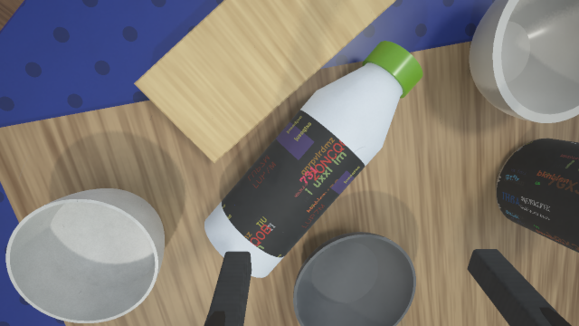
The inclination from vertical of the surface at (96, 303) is 6 degrees.
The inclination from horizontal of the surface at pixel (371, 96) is 26 degrees.
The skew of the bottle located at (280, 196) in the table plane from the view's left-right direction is 48 degrees.
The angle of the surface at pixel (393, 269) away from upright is 41 degrees.
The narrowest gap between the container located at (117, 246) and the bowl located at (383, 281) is 8.0 centimeters.
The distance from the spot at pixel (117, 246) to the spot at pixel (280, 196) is 11.0 centimeters.
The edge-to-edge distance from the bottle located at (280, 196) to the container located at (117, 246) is 2.6 centimeters.
